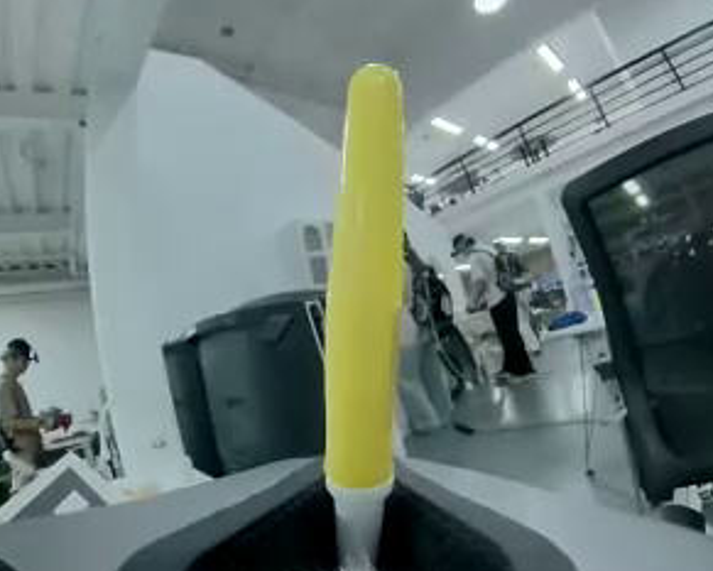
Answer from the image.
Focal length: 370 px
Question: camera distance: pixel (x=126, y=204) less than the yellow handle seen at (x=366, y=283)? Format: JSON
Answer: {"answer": false}

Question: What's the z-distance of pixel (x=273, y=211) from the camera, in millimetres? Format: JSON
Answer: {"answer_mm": 2795}

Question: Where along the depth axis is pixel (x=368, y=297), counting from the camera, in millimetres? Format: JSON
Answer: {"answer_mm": 80}

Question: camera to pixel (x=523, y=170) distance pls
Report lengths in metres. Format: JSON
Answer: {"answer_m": 5.090}

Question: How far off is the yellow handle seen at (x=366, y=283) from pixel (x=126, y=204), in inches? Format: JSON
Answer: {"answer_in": 73.8}

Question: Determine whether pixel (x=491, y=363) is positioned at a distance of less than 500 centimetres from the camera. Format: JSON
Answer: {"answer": true}

